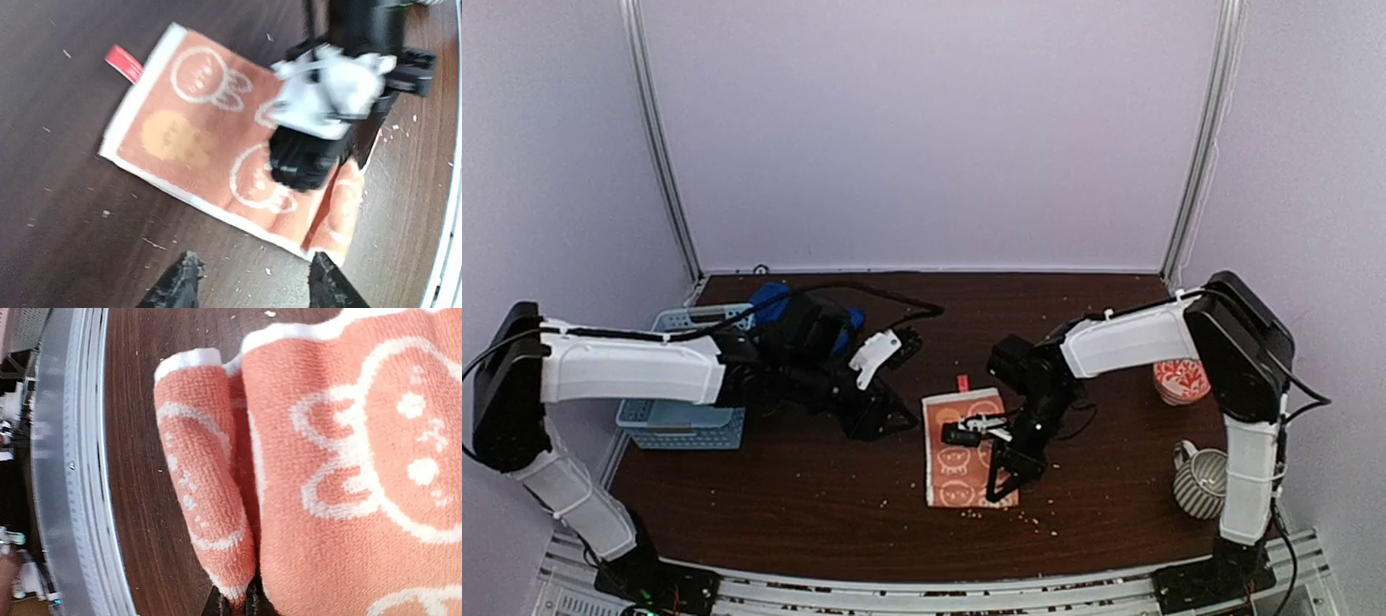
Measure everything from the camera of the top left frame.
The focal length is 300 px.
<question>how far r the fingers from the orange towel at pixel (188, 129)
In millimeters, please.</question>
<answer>150</answer>
